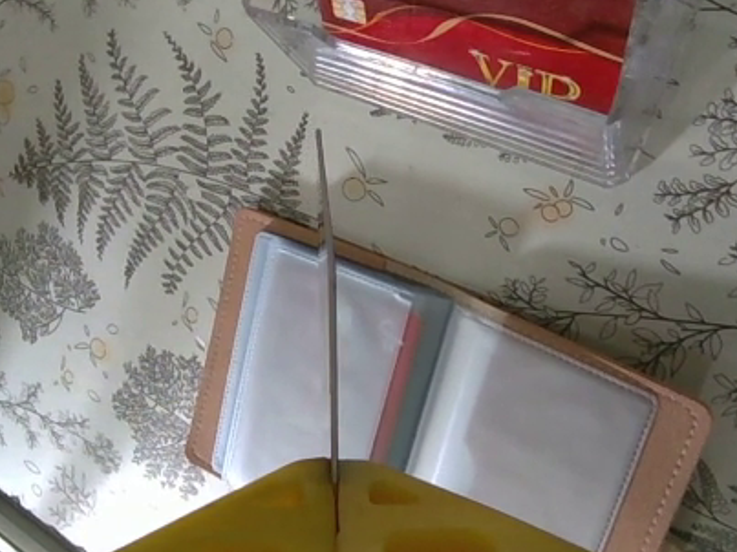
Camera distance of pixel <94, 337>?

The camera sees pixel <94, 337> at a depth of 30.4 cm.

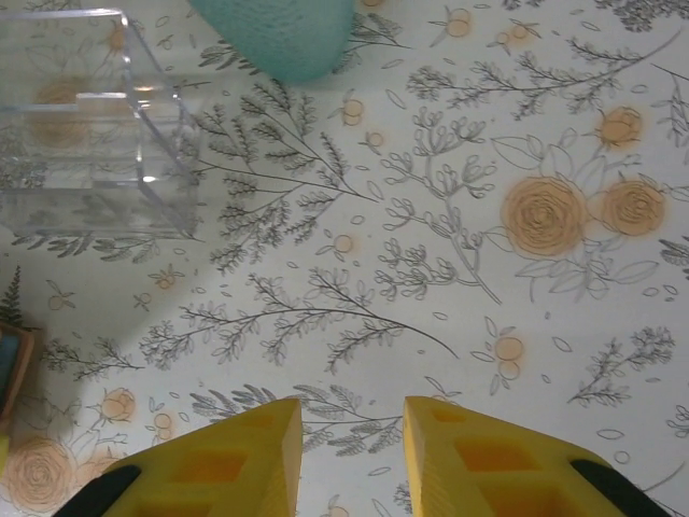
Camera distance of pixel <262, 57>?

The camera sees pixel <262, 57> at a depth of 18.1 cm.

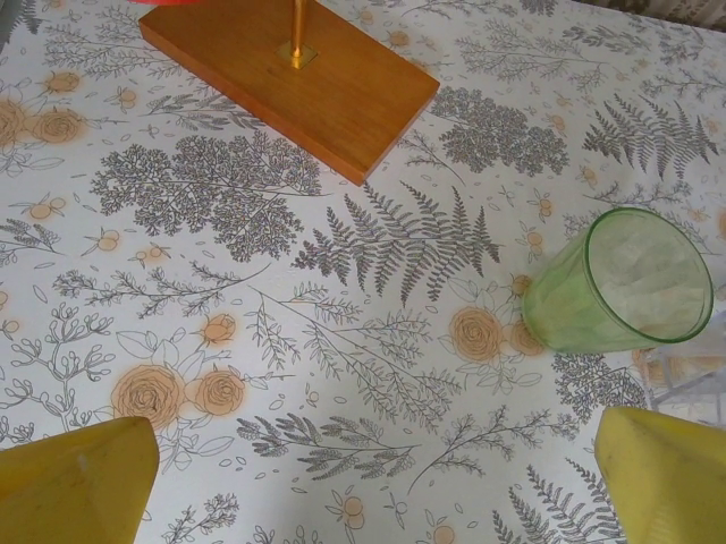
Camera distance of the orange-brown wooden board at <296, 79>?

The camera sees the orange-brown wooden board at <296, 79> at a depth of 34.4 cm.

